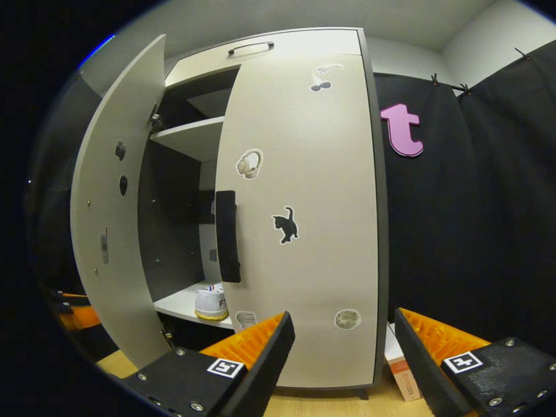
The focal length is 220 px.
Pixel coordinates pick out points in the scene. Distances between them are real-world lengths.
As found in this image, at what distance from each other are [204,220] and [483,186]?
1476mm

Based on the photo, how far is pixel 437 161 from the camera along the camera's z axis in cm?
85.2

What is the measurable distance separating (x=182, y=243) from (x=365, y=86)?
0.954 meters

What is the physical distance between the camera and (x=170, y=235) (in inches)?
32.63

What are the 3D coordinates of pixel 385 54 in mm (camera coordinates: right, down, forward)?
(789, -1571, 1247)

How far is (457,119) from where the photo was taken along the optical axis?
837 mm

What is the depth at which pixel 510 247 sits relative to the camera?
1.747 feet

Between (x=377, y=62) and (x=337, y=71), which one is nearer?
(x=337, y=71)

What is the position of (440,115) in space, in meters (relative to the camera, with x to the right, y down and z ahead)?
(0.905, -0.655, 0.885)

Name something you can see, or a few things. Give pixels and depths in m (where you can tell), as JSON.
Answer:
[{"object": "pale shoe cabinet", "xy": [284, 39]}, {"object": "black handle", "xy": [227, 237], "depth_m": 0.435}, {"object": "white shoe", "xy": [212, 303], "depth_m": 0.566}]

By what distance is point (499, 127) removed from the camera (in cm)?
58.8

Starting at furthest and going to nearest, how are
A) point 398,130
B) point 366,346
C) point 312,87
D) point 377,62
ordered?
point 377,62 → point 398,130 → point 312,87 → point 366,346

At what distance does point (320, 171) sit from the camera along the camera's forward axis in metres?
0.464

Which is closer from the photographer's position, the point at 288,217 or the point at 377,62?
the point at 288,217

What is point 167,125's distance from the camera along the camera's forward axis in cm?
75.6

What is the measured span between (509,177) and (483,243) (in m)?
0.428

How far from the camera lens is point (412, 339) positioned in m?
0.086

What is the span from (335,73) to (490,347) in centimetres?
68.4
